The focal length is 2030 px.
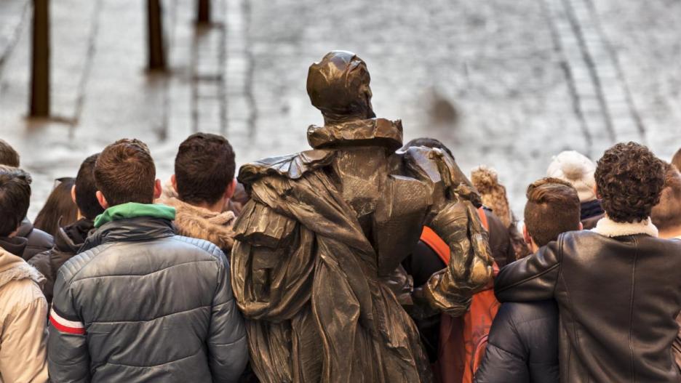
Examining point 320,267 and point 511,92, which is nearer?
point 320,267

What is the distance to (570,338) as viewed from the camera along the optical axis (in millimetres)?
7387

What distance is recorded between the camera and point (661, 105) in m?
22.2

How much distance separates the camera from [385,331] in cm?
753

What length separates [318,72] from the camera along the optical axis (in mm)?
7207

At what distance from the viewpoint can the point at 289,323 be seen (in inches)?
300

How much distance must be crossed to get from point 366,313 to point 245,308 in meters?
0.45

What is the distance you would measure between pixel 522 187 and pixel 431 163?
11.7m

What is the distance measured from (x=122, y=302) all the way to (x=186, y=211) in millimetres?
1321

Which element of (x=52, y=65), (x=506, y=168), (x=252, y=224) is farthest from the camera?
(x=52, y=65)

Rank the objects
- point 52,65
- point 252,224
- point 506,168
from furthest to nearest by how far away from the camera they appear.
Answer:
1. point 52,65
2. point 506,168
3. point 252,224

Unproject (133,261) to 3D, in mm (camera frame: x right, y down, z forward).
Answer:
(-734, 248, 7199)

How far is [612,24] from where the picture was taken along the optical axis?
25.4m

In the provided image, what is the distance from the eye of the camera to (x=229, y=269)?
749cm

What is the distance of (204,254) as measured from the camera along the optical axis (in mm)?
7391

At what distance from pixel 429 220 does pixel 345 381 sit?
67 cm

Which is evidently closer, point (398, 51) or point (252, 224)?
point (252, 224)

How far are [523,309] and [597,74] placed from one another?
632 inches

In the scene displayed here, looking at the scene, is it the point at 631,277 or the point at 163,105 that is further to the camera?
the point at 163,105

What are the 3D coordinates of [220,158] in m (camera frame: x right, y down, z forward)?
(-0.52, -0.14, 8.84)

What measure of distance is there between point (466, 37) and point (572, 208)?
16866 millimetres

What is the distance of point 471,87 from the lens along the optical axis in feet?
74.9

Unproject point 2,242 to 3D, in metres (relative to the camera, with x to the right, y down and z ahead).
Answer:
(-1.33, 0.20, 7.98)
